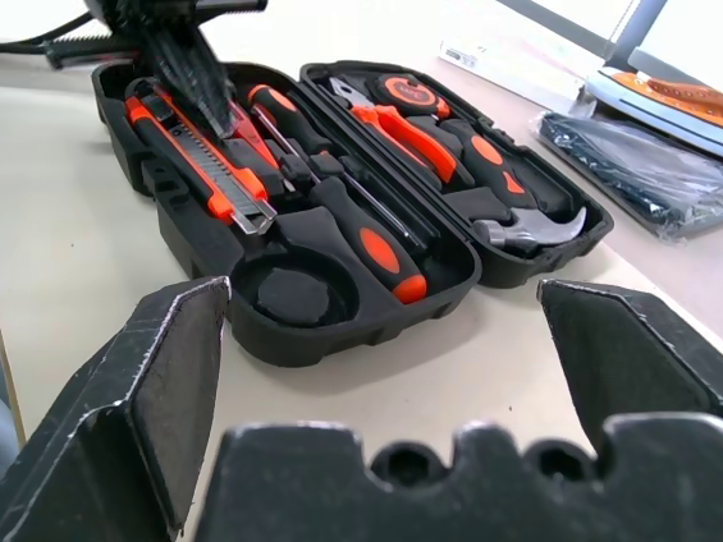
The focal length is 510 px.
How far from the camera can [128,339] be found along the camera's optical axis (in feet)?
0.22

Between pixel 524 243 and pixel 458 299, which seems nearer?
pixel 458 299

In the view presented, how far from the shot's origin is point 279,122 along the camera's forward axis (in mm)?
338

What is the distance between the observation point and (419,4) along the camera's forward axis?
2.661ft

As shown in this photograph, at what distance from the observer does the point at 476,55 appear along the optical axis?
0.60 meters

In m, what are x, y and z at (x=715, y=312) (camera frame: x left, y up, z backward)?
(-0.250, -0.029, -0.357)

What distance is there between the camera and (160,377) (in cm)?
6.5

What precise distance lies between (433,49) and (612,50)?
0.41 metres

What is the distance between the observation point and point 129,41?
0.28 meters

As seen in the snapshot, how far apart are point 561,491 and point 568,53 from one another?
3.324 feet

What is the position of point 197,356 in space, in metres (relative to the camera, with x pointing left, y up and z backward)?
(0.026, -0.014, -0.080)

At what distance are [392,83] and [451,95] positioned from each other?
5.5 cm

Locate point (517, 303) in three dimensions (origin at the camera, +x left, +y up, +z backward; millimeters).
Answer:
(-92, -19, -298)

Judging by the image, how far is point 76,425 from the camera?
5.7 cm

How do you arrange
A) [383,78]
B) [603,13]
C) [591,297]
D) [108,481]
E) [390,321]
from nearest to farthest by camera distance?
1. [108,481]
2. [591,297]
3. [390,321]
4. [383,78]
5. [603,13]

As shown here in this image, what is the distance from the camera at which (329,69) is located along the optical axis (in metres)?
0.41

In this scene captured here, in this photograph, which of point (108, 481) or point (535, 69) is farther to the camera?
point (535, 69)

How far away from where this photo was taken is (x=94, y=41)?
271 mm

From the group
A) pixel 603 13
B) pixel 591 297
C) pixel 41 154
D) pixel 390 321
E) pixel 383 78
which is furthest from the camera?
pixel 603 13

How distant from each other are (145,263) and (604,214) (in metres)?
0.29

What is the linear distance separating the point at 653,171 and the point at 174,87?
0.40 metres

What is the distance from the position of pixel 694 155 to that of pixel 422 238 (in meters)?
0.38

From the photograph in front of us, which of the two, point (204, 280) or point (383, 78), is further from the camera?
point (383, 78)
